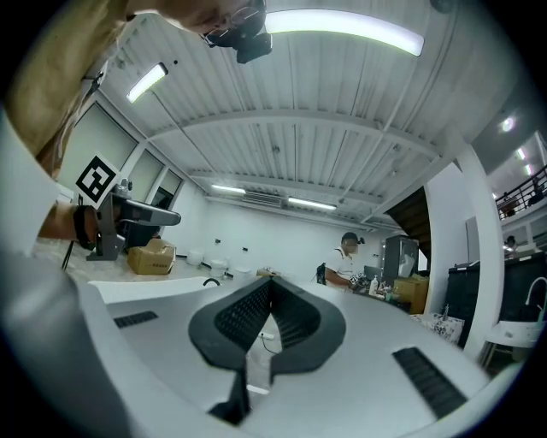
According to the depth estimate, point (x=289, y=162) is 8.0 ft from the camera.
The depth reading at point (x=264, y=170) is 9.5 ft.
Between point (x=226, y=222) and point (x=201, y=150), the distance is 8.9 ft.
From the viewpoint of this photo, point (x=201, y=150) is 8.6 ft away.
